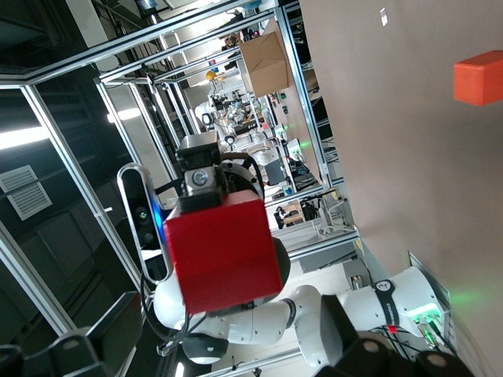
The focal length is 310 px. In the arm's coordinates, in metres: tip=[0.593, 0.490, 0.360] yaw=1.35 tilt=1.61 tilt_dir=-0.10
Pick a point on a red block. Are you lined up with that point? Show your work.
Red block: pixel (222, 251)
Where the gripper would land if it went straight down: (252, 294)
Offset right in the picture ≈ -0.031 m
Offset up in the picture ≈ 0.005 m
Picture right, in the arm's axes = (cos(yaw), sin(yaw)) = (cos(1.35), sin(1.35)) = (0.219, 0.976)
Picture up, in the arm's axes = (-sin(yaw), cos(yaw)) = (-0.976, 0.219)
Move = offset right * picture right + offset up * picture up = -0.031 * (0.219, 0.976) + 0.005 * (-0.976, 0.219) = (-0.012, -0.029) m
New position = tip + move = (0.593, 0.490) + (-0.012, -0.029) = (0.581, 0.461) m
Distance to move = sqrt((-0.012)^2 + (-0.029)^2) = 0.031 m
Lined up (within 0.02 m)? 0.031 >= 0.02, so no
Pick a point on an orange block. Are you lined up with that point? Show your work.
Orange block: pixel (479, 74)
Where the gripper would land if it went straight down: (252, 294)
Offset right in the picture ≈ -0.041 m (measured in the arm's xy plane; from this camera angle, the point appears right of the landing spot)
Offset up in the picture ≈ -0.238 m (measured in the arm's xy plane; from this camera angle, the point appears above the landing spot)
Picture right, in the arm's axes = (cos(yaw), sin(yaw)) = (cos(1.35), sin(1.35)) = (0.219, 0.976)
Picture up, in the arm's axes = (-sin(yaw), cos(yaw)) = (-0.976, 0.219)
Move = offset right * picture right + offset up * picture up = -0.041 * (0.219, 0.976) + (-0.238) * (-0.976, 0.219) = (0.223, -0.092) m
New position = tip + move = (0.593, 0.490) + (0.223, -0.092) = (0.816, 0.398) m
Distance to move = sqrt(0.223^2 + (-0.092)^2) = 0.241 m
Lined up (within 0.02 m)? 0.241 >= 0.02, so no
